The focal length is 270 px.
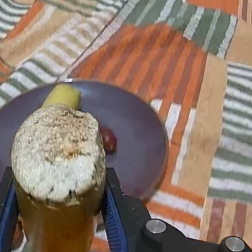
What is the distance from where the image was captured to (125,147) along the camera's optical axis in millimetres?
270

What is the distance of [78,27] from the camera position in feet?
1.335

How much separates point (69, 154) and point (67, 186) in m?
0.012

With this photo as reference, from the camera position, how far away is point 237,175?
0.262m

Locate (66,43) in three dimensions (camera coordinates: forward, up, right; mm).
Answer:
(385, 125, -87)

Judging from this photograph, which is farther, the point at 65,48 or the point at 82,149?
the point at 65,48

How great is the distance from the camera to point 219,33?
0.449 metres

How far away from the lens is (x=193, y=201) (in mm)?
238

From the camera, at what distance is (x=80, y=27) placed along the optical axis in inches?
16.02

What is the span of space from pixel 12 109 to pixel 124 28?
25.2 centimetres

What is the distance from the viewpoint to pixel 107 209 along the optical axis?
0.326 feet

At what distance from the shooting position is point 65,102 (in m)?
0.273

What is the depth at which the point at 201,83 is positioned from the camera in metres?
0.344

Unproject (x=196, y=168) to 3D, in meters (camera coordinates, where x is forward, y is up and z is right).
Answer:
(0.266, -0.043, 0.073)

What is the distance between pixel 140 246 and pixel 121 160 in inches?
7.17

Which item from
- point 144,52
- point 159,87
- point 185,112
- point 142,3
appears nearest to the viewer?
point 185,112

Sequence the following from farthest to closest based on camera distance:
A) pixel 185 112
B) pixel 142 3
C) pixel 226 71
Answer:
pixel 142 3
pixel 226 71
pixel 185 112

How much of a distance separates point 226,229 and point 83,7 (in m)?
0.467

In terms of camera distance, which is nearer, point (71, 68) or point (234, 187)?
point (234, 187)

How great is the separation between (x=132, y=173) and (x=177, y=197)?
0.155 feet

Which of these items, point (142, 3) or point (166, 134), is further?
point (142, 3)

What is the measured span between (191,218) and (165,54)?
25.5 cm

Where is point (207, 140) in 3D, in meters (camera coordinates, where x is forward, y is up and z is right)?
(0.279, -0.015, 0.088)
